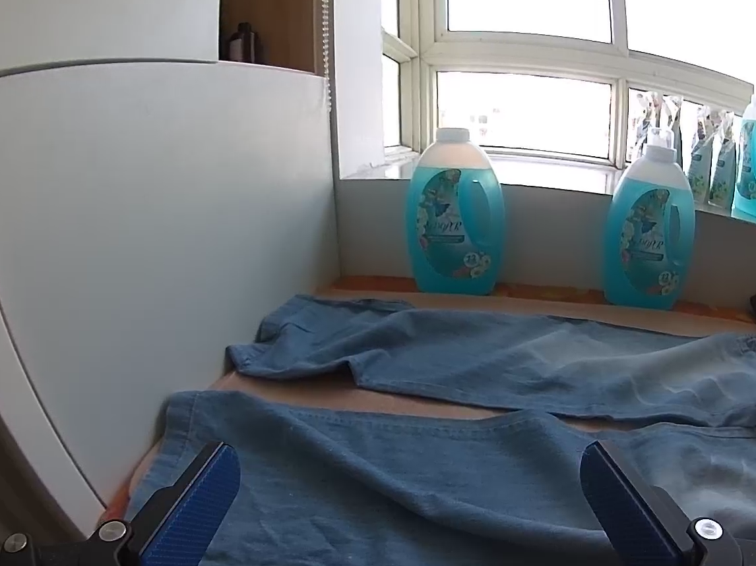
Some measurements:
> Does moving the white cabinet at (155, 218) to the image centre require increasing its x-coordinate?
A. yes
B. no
A.
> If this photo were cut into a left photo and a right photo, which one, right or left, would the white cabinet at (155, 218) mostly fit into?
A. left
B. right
A.
